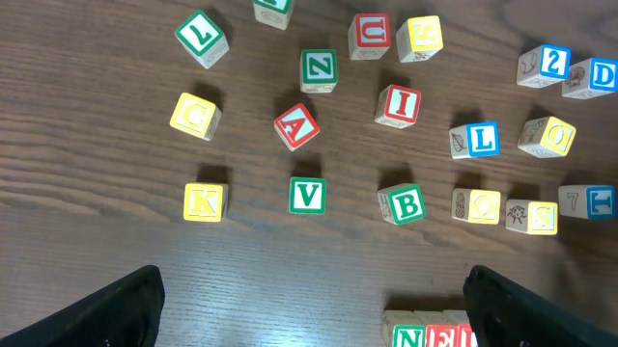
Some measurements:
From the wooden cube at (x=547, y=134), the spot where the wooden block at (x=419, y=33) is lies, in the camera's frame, 125 mm left, 88 mm up and 13 mm back.
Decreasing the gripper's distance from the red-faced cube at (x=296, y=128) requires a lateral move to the left.
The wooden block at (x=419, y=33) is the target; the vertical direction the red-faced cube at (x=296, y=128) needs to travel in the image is up.
